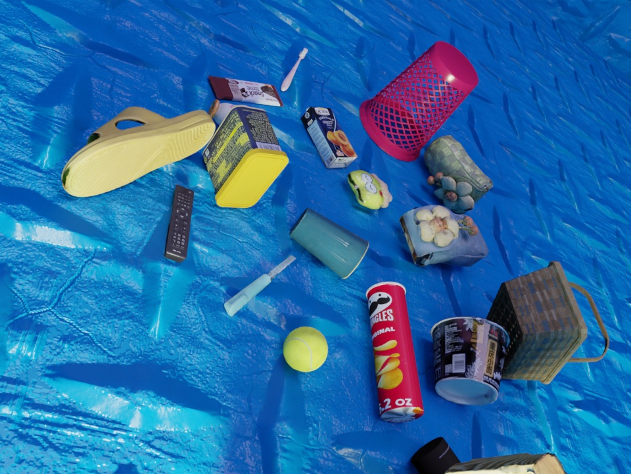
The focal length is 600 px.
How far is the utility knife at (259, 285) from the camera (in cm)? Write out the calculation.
Edge pixels: (226, 312), (292, 255)
Physical size across the line of sight ≈ 13.5 cm
Size in pixels = sqrt((292 - 226)^2 + (312 - 255)^2) = 87 px
Distance = focal length * physical size / size in pixels = 600 * 13.5 / 87 = 93.1 cm
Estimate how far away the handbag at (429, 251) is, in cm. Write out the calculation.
Edge pixels: (404, 236), (482, 236)
Physical size across the line of sight ≈ 15.8 cm
Size in pixels = 482 - 404 = 78 px
Distance = focal length * physical size / size in pixels = 600 * 15.8 / 78 = 121.5 cm
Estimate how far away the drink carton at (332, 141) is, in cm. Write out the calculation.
Edge pixels: (311, 106), (345, 168)
Physical size across the line of sight ≈ 14.3 cm
Size in pixels = sqrt((345 - 311)^2 + (168 - 106)^2) = 71 px
Distance = focal length * physical size / size in pixels = 600 * 14.3 / 71 = 120.8 cm
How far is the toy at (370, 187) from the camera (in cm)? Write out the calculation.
Edge pixels: (348, 174), (391, 201)
Physical size across the line of sight ≈ 10.3 cm
Size in pixels = sqrt((391 - 348)^2 + (201 - 174)^2) = 51 px
Distance = focal length * physical size / size in pixels = 600 * 10.3 / 51 = 121.2 cm
